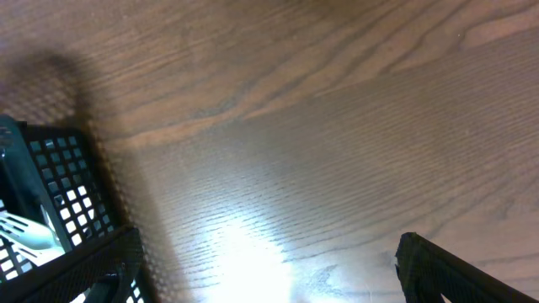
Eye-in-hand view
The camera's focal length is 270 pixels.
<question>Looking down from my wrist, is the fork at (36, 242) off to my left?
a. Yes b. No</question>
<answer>a</answer>
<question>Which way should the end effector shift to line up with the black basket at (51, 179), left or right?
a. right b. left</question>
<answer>b</answer>
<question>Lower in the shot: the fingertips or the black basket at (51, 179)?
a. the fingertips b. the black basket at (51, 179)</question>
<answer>a</answer>
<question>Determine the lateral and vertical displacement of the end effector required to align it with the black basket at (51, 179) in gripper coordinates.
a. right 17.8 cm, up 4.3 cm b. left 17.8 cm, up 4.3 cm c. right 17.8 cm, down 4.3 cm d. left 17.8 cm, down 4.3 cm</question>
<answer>d</answer>
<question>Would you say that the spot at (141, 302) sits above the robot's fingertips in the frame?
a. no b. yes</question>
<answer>a</answer>
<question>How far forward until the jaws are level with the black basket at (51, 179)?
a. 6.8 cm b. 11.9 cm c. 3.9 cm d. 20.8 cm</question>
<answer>b</answer>
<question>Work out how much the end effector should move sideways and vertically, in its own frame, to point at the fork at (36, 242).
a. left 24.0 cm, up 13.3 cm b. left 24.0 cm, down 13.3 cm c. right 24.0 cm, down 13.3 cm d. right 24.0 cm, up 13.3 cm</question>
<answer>b</answer>
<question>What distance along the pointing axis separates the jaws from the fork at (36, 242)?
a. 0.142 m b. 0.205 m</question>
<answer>a</answer>
